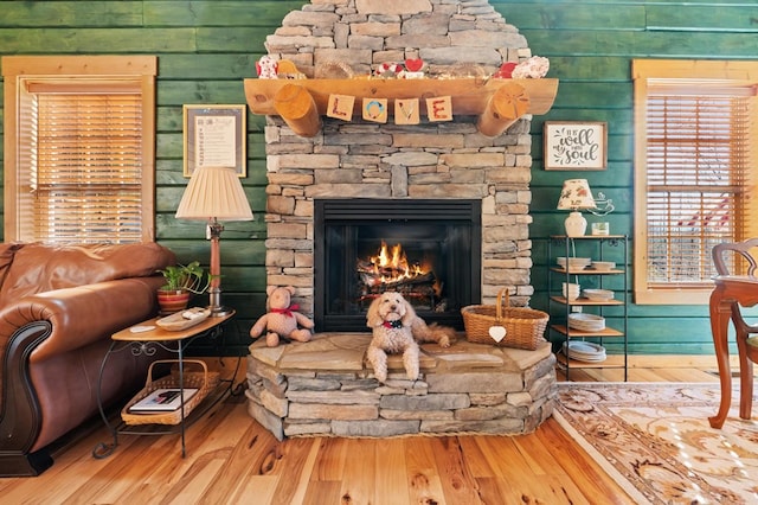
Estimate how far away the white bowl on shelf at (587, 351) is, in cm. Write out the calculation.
Edges: (562, 348), (606, 355)
Physical size ≈ 28.8 cm
Size in pixels = √((606 - 562)² + (355 - 348)²) = 45 px
Focal length ≈ 370 px
Distance = focal length · physical size / size in pixels = 370 · 28.8 / 45 = 236.8 cm
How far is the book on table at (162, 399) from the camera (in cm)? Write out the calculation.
Edges: (128, 411), (197, 389)
Physical size ≈ 34.5 cm
Size in pixels = √((197 - 128)² + (411 - 389)²) = 72 px
Distance = focal length · physical size / size in pixels = 370 · 34.5 / 72 = 177.3 cm
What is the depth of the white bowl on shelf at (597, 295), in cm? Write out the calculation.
Edges: (580, 294), (614, 295)
Physical size ≈ 21.4 cm
Size in pixels = √((614 - 580)² + (295 - 294)²) = 34 px
Distance = focal length · physical size / size in pixels = 370 · 21.4 / 34 = 232.9 cm
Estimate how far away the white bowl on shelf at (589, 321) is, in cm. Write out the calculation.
Edges: (568, 320), (605, 324)
Physical size ≈ 24.1 cm
Size in pixels = √((605 - 568)² + (324 - 320)²) = 37 px
Distance = focal length · physical size / size in pixels = 370 · 24.1 / 37 = 241.0 cm
